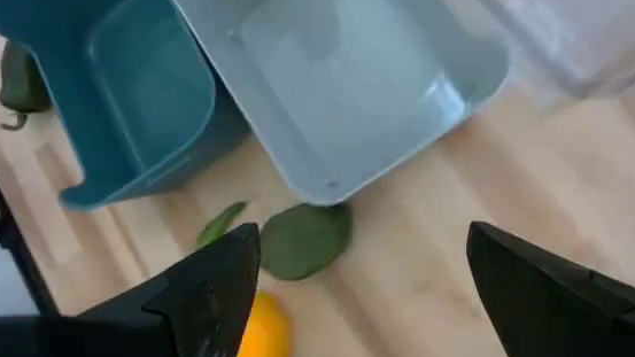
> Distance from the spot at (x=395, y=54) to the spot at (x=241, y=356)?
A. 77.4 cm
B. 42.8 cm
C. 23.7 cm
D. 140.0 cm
C.
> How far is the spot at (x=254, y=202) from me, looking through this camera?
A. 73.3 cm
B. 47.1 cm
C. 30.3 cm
C.
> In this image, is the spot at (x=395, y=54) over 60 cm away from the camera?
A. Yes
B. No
B.
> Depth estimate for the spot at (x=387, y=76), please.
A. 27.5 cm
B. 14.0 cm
A.
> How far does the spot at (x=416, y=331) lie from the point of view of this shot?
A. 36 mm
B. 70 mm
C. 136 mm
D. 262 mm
D.
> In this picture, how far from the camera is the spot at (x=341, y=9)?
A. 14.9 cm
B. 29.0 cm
B.
